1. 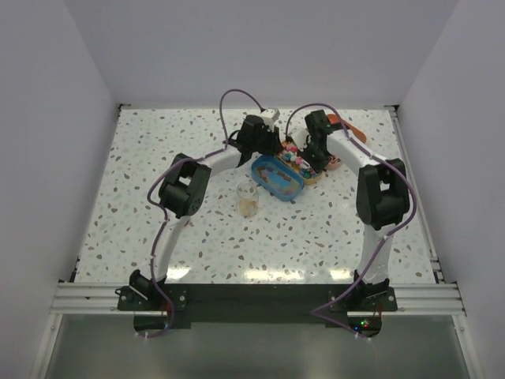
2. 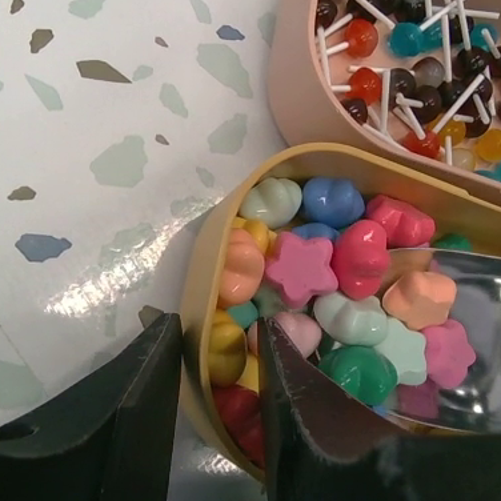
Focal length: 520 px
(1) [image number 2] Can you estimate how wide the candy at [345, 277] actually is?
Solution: 1.9 centimetres
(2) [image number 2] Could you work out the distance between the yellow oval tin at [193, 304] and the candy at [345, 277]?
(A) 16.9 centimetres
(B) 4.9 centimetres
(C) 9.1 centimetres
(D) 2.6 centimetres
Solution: (B)
